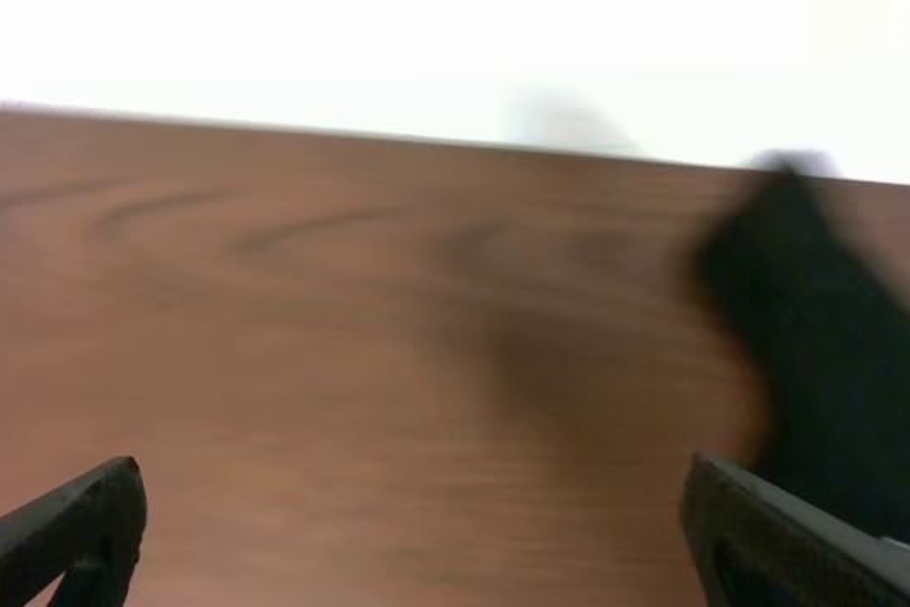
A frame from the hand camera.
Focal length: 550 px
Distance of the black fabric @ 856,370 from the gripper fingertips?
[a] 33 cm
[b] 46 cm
a
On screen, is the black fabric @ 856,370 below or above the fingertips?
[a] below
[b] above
b
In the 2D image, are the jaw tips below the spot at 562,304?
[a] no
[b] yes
b
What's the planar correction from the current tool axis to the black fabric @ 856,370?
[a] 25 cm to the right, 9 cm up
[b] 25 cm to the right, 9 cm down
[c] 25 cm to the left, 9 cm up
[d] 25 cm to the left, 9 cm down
b
